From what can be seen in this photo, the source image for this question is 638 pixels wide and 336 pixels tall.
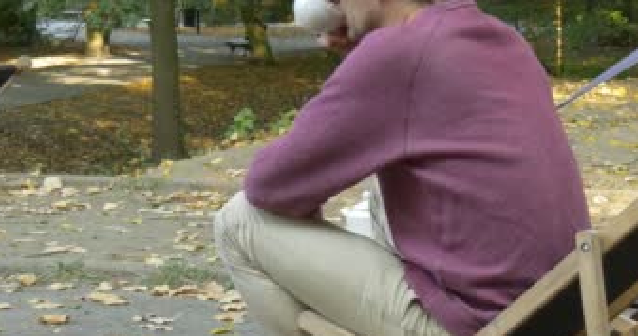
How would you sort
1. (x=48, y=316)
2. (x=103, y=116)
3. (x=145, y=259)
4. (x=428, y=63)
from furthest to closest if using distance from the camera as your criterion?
(x=103, y=116), (x=145, y=259), (x=48, y=316), (x=428, y=63)

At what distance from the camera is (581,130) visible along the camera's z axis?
1216 centimetres

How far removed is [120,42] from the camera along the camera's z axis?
3726 centimetres

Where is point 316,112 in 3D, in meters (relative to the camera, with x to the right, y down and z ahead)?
(-0.01, -0.12, 3.53)

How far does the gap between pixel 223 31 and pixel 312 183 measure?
44.0 m

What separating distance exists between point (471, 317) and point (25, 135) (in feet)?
55.0

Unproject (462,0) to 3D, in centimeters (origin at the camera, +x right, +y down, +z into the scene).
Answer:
(31, -37, 357)

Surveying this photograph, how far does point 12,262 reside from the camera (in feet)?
23.3

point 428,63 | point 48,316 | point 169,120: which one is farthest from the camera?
point 169,120

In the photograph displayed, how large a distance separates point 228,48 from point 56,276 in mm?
27732

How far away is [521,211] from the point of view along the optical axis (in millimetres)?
3466

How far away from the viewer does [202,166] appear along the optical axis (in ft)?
34.9

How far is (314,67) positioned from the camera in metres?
28.4

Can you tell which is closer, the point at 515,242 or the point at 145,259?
the point at 515,242

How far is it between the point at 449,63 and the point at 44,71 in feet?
80.1

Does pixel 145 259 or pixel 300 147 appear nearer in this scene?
pixel 300 147

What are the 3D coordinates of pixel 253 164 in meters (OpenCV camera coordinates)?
(-0.15, -0.01, 3.65)

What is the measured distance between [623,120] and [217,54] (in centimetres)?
2115

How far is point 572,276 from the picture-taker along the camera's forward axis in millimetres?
3193

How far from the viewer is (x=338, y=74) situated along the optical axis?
3491mm

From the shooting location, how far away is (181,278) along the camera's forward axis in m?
6.77

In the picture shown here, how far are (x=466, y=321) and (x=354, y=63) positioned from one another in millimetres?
608

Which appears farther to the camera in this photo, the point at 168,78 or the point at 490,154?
the point at 168,78
